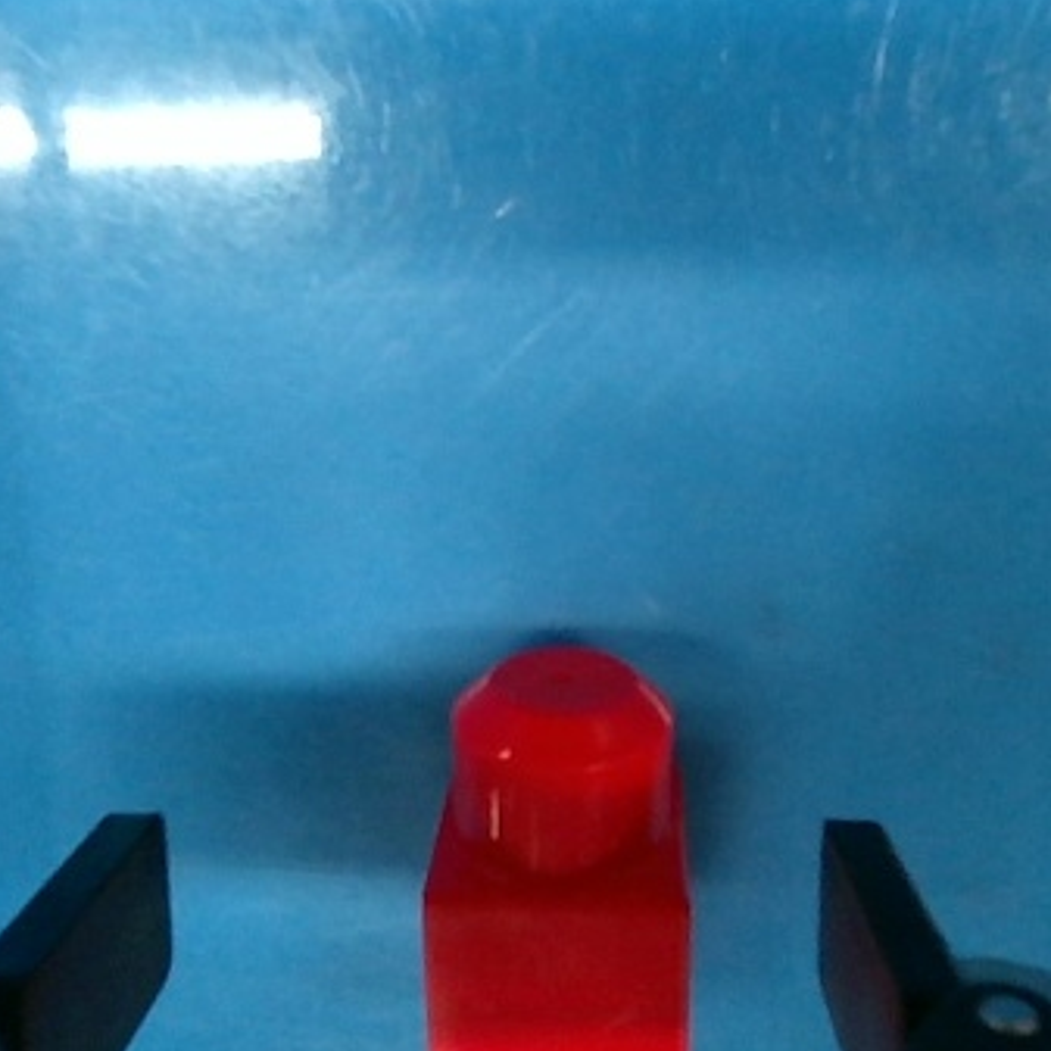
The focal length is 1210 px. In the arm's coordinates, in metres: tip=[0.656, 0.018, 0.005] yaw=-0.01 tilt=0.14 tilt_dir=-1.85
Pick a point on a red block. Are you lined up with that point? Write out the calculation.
Red block: at (559, 993)
Spot straight below the gripper: (492, 900)
Offset right in the picture ≈ 0.010 m
Offset up in the picture ≈ 0.006 m (measured parallel to the ground, though from here the point appears below the landing spot)
Picture right, in the arm's axes = (cos(yaw), sin(yaw)) = (cos(-0.01), sin(-0.01)) = (1.000, -0.010)
Picture up, in the arm's axes = (-sin(yaw), cos(yaw)) = (0.010, 1.000)
Move = offset right · picture right + offset up · picture up = 0.010 · (1.000, -0.010) + 0.006 · (0.010, 1.000) = (0.010, 0.006) m
New position = tip + move = (0.656, 0.018) + (0.010, 0.006) = (0.666, 0.024) m
Length of the move = √(0.010² + 0.006²) = 0.012 m
Lined up (within 0.02 m)? 0.012 < 0.02, so yes
